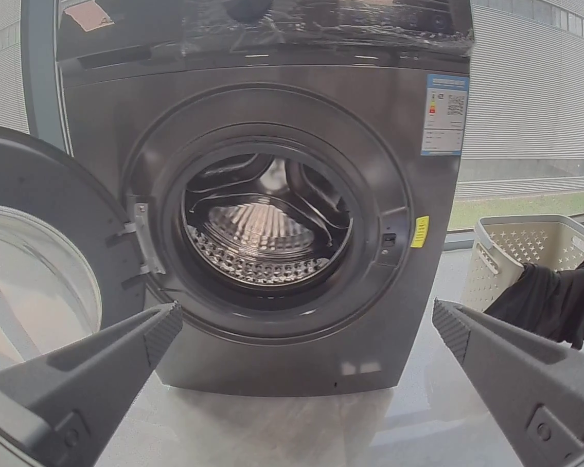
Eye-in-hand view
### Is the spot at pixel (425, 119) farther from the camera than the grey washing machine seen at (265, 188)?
no

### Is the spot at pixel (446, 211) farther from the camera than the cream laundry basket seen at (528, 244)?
no

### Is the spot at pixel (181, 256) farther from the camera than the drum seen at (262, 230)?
no

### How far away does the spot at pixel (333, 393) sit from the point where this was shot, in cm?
63.0 cm

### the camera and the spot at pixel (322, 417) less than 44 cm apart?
no

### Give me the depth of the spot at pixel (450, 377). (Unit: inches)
25.4 in

